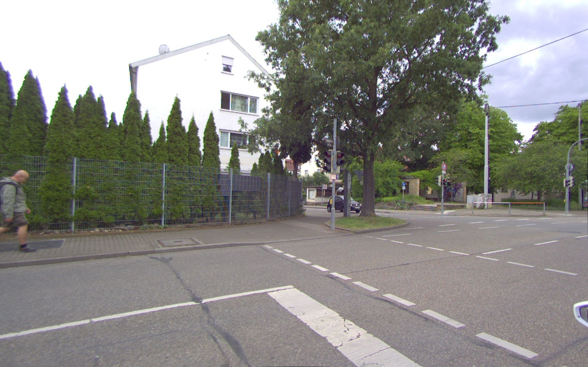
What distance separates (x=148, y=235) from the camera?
8381 millimetres

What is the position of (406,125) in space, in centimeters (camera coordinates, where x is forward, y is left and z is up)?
(1373, -504, 265)

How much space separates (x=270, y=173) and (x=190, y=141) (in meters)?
4.41

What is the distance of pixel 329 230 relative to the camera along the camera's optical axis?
1098cm

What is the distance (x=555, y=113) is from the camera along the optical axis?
38473mm

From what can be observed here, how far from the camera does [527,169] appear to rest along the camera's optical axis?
28.9 m

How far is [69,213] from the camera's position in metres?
8.70

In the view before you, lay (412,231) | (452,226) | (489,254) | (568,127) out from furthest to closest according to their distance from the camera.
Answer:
1. (568,127)
2. (452,226)
3. (412,231)
4. (489,254)

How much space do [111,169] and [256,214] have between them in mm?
6513

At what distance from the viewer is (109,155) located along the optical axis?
934 cm

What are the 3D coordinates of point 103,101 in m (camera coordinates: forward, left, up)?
(9.63, 6.14, 2.59)

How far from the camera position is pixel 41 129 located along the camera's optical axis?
8651 millimetres

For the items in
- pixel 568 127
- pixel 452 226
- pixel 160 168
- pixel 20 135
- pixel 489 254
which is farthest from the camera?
pixel 568 127

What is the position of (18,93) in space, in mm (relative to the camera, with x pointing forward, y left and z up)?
(8243, 7594, 2437)

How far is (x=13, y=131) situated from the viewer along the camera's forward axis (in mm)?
8068

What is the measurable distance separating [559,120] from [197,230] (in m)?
46.1

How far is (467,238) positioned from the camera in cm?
970

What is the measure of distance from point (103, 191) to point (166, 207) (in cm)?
191

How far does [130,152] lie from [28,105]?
2.74 meters

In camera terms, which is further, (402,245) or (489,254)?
(402,245)

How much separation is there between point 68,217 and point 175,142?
12.5ft

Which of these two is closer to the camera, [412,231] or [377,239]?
[377,239]

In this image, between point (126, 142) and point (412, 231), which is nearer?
point (126, 142)
